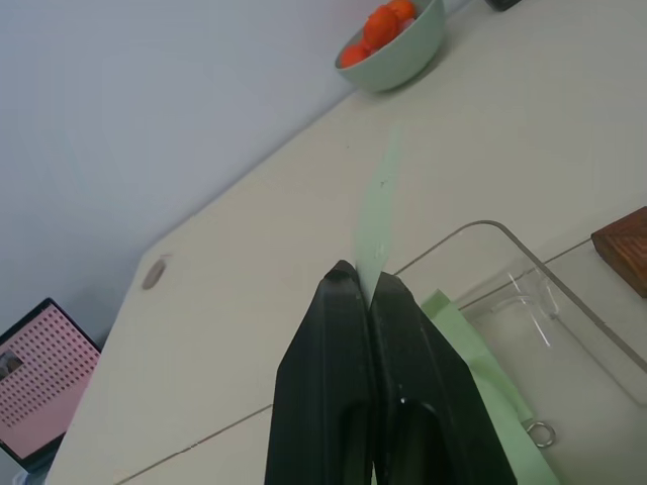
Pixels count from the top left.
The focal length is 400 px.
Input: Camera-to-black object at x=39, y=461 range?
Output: 32.6 inches
